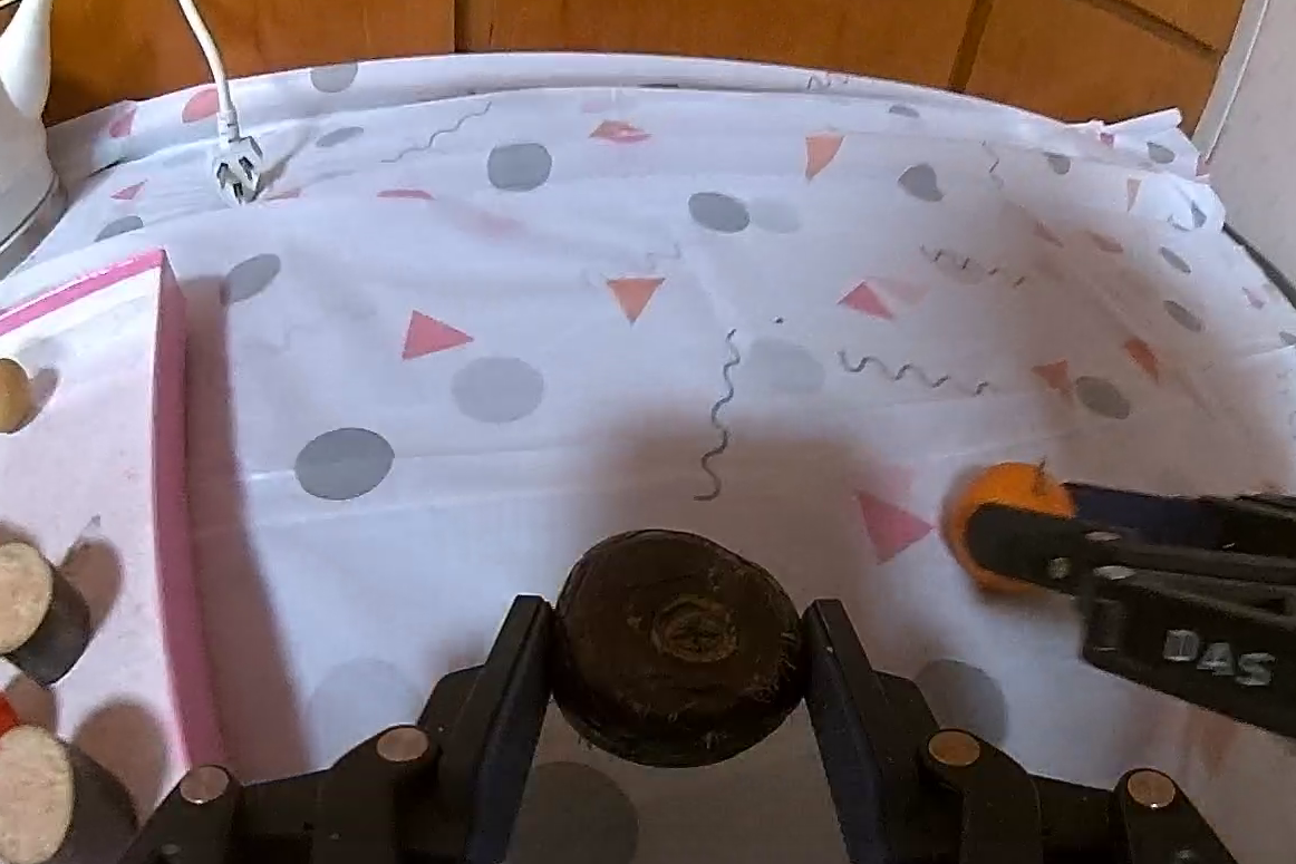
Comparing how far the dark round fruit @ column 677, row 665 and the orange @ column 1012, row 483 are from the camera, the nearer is the dark round fruit.
